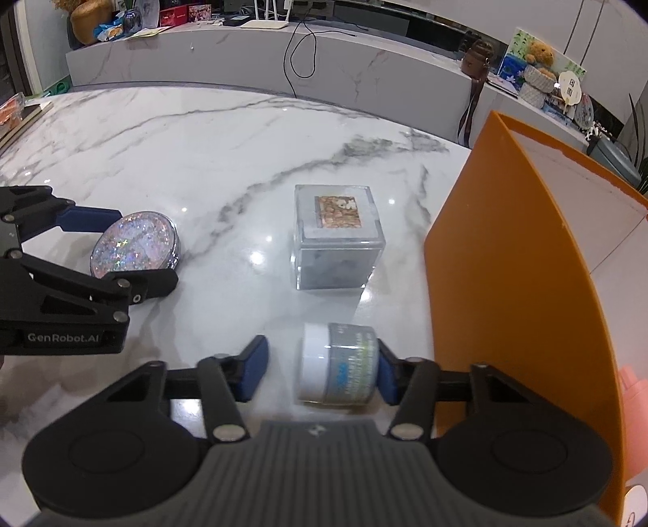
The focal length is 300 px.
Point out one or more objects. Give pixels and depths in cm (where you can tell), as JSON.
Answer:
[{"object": "white lid", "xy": [315, 363], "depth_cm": 12.5}, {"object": "orange box", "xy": [527, 283], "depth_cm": 9.5}, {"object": "clear cube box", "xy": [336, 239]}]

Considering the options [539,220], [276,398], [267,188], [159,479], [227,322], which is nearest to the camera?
[159,479]

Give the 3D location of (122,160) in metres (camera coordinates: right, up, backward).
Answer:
(-0.203, 0.116, -0.248)

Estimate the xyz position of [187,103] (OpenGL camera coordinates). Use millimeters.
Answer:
(-169, 216, -316)

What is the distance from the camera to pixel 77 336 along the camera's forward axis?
0.093 metres

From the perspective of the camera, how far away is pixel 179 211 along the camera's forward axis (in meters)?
0.215

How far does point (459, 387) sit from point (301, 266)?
10.8 cm

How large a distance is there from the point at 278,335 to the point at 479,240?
120 millimetres

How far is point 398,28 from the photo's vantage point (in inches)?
39.26

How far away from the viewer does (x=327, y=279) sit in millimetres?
180

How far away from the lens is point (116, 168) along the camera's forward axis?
24.1 cm

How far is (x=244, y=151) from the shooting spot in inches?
10.35

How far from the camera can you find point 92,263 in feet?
0.549

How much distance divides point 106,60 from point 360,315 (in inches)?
84.51

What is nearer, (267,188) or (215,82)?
(267,188)

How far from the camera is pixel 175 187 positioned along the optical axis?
23.0cm

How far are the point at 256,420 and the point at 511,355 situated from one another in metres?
0.124

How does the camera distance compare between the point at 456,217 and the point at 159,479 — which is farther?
the point at 456,217
